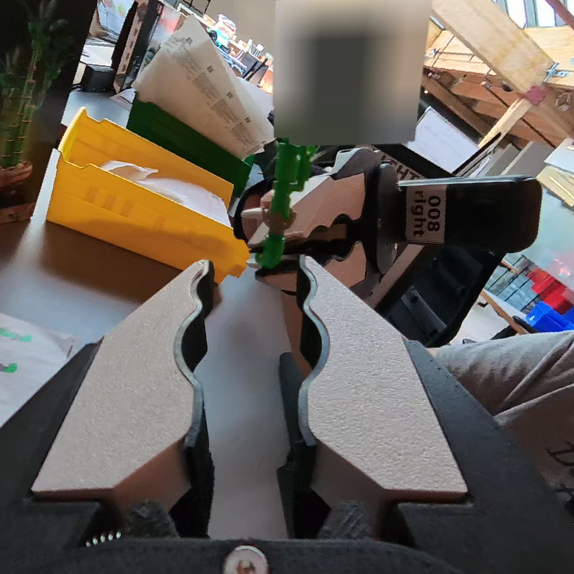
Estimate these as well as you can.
need distance the yellow bin at (138, 203) to the spot at (3, 265)
[cm]
=> 17.8 centimeters
How far off is the green bin at (184, 142) from whoever took this picture in cm?
=> 84.4 centimeters
How do the spot at (242, 292) and the yellow bin at (138, 203) compare, which is closer to the camera?
=> the yellow bin at (138, 203)
Is it more than 60 centimeters from the camera to the spot at (179, 513)? Return a boolean.
=> false
